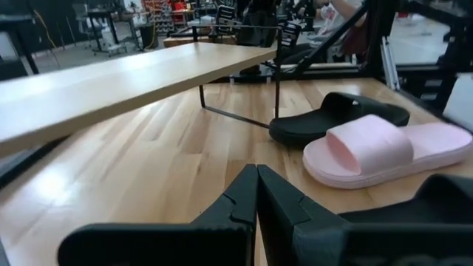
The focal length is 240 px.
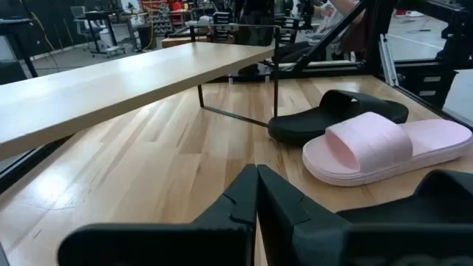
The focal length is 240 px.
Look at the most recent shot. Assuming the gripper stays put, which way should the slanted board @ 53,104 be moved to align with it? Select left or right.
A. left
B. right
B.
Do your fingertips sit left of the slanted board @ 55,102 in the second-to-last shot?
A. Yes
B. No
B.
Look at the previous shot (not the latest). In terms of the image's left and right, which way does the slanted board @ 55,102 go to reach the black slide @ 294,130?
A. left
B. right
B.
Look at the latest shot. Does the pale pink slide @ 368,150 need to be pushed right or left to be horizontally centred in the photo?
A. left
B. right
A.
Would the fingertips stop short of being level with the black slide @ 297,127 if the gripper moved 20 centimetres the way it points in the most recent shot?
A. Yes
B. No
A.
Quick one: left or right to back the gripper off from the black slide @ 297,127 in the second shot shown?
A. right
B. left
B.
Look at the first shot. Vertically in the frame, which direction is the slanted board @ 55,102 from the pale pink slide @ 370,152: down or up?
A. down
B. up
B.
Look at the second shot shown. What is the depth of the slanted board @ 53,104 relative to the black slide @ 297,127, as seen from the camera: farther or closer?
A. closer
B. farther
A.
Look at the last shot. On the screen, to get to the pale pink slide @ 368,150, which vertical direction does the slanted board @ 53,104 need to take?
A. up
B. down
B.
